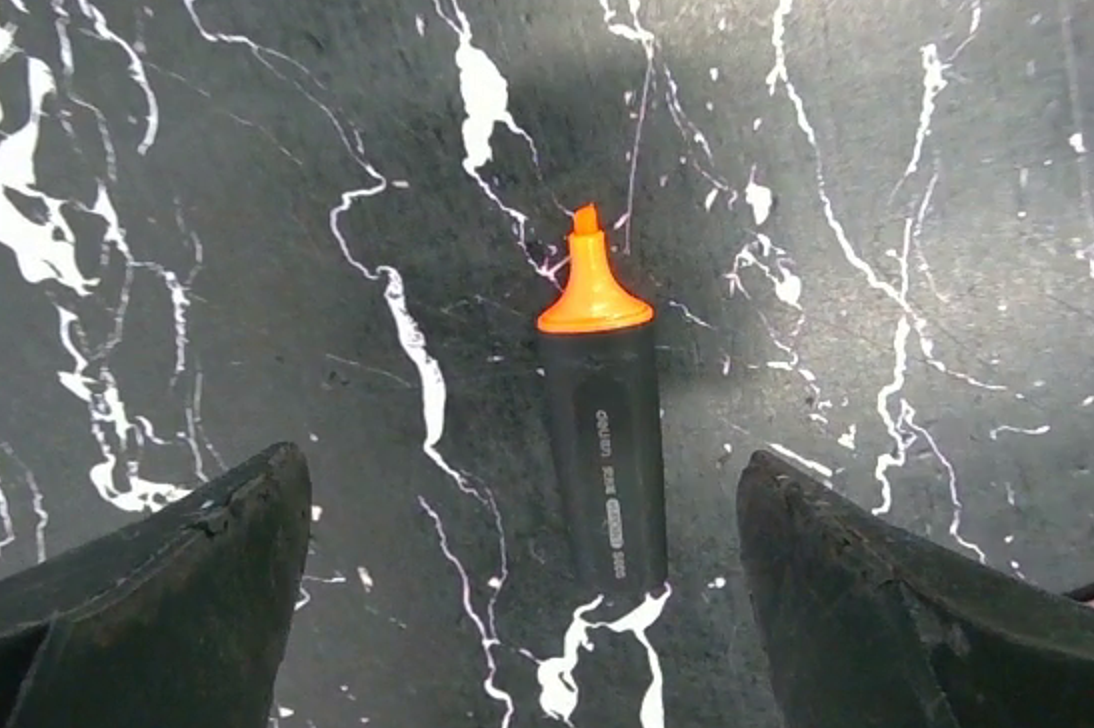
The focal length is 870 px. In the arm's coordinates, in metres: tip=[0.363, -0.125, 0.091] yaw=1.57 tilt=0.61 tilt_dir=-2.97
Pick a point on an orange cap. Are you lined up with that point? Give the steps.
Orange cap: pixel (595, 309)
Going straight down, the gripper lands at: (551, 371)
Offset right in the image ≈ 0.009 m
Offset up in the image ≈ 0.015 m
Image right, in the arm's axes = (cos(yaw), sin(yaw)) = (cos(1.57), sin(1.57)) = (0.001, 1.000)
Image up, in the arm's axes = (-sin(yaw), cos(yaw)) = (-1.000, 0.001)
Move = offset right × image right + offset up × image up = 0.009 × (0.001, 1.000) + 0.015 × (-1.000, 0.001) = (-0.015, 0.009) m
Target = tip + move = (0.363, -0.125) + (-0.015, 0.009) = (0.348, -0.116) m
Length of the move = √((-0.015)² + 0.009²) = 0.017 m
Lined up (within 0.02 m)? 0.017 < 0.02, so yes
